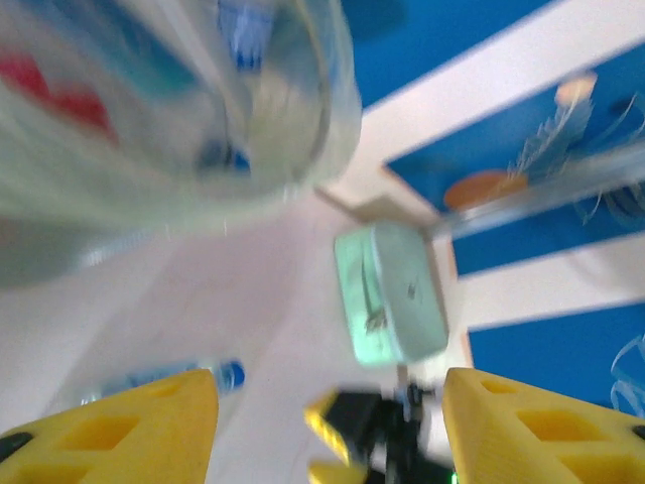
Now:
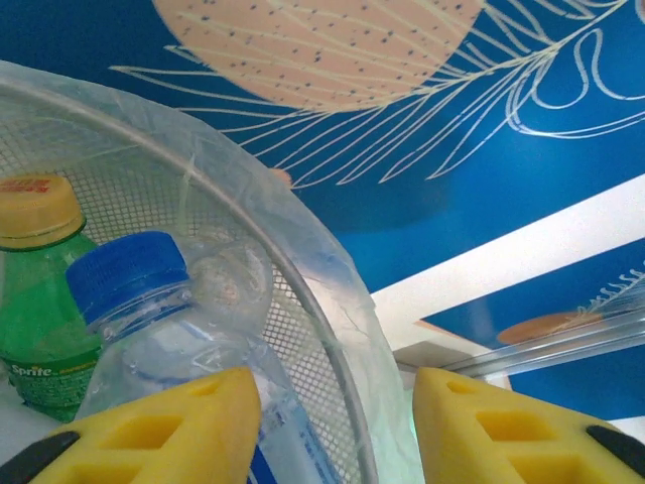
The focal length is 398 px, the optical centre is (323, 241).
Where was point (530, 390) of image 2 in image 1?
[466, 246]
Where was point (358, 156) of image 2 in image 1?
out of view
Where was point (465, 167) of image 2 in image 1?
out of view
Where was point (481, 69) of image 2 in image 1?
out of view
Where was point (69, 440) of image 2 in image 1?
on the gripper
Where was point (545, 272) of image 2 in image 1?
[481, 114]
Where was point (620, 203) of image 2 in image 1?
[533, 36]
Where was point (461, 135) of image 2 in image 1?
out of view
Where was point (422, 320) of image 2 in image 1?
[383, 163]
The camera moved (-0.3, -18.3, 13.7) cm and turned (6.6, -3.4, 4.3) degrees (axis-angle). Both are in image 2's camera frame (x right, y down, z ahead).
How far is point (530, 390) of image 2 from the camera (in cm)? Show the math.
In image 1: (466, 246)
Lens distortion: small
Corrected for the turn = (466, 246) rotated by (-6.6, 3.4, -4.3) degrees = (496, 281)
Shift in y = 281 - 390 = -109 px
Pixels from centre = 281 - 241 = 40 px
Depth = (focal length × move down - pixels from centre × move ahead) / shift = (398 × (-18.3) - 40 × 13.7) / (-109) = (-7283.4 - 548) / (-109) = -7831.4 / (-109) = 71.8 cm
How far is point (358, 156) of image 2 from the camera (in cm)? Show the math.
In image 1: out of view, so can't triangulate
Depth ≈ 29.9 cm
